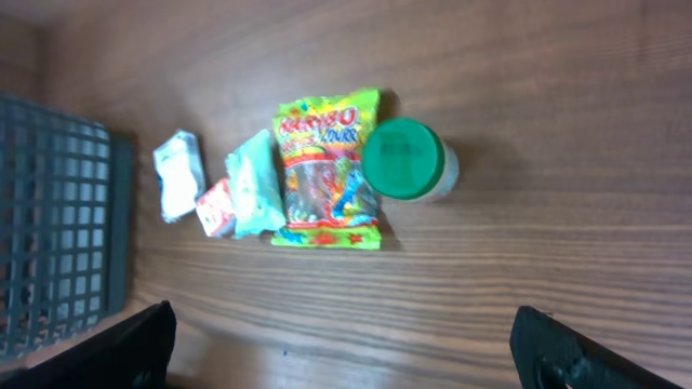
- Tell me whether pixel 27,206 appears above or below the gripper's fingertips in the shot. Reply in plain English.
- In the shot, pixel 27,206 is above the gripper's fingertips.
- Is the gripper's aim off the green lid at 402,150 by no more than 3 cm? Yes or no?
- no
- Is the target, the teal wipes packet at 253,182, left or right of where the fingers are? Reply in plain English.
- To reach the teal wipes packet at 253,182, the hand has to go left.
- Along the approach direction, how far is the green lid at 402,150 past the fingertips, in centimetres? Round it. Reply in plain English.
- In the pointing direction, the distance still to close between the jaws and the green lid at 402,150 is 20 cm.
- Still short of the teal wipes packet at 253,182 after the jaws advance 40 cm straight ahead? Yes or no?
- no
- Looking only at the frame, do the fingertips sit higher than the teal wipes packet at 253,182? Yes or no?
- No.
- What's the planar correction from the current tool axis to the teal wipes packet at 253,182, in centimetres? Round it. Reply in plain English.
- To center the teal wipes packet at 253,182 on the tool axis, the gripper moves 11 cm left and 9 cm down.
